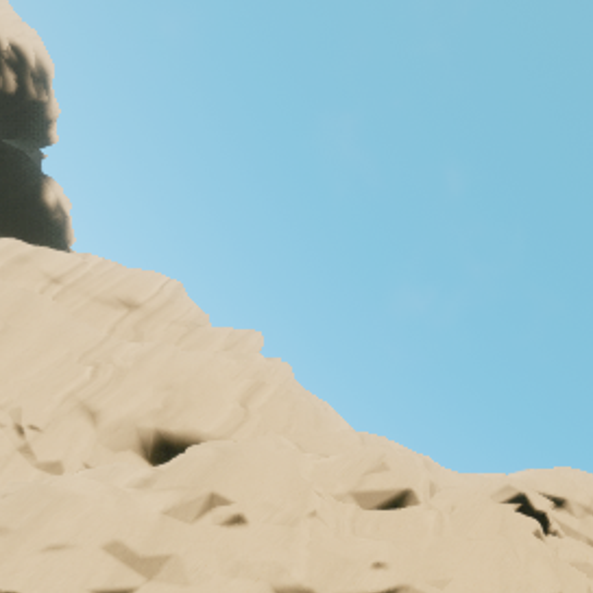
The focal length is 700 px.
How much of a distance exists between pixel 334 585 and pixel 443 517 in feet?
12.4

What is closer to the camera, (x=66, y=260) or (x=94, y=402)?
(x=94, y=402)

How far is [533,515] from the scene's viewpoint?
15.4 meters

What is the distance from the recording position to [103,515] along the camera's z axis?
13.4 metres

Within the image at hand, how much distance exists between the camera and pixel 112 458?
2145 cm

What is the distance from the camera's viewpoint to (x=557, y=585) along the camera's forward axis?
495 inches

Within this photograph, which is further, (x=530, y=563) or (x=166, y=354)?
(x=166, y=354)

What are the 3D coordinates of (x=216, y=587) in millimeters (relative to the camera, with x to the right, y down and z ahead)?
(-1421, 5288, 12268)

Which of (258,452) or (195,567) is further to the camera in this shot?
(258,452)

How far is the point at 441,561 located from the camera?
527 inches

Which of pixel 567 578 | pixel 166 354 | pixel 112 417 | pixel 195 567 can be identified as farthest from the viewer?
pixel 166 354

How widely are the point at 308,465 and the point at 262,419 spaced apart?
5.95 metres

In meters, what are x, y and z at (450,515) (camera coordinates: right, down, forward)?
(3.55, 5.06, 15.16)

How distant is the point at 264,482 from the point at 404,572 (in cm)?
362

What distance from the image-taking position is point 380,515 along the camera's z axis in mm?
14832

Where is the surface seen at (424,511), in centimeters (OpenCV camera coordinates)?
(292, 492, 1513)

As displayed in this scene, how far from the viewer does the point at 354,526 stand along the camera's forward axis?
14.4 metres

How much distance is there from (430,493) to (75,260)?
22.8m

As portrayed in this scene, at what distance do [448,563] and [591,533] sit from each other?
16.3 feet

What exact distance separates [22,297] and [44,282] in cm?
435

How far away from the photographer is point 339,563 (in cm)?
1260

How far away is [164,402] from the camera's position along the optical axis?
22374mm

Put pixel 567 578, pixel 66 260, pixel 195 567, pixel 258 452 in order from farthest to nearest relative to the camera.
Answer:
pixel 66 260, pixel 258 452, pixel 567 578, pixel 195 567
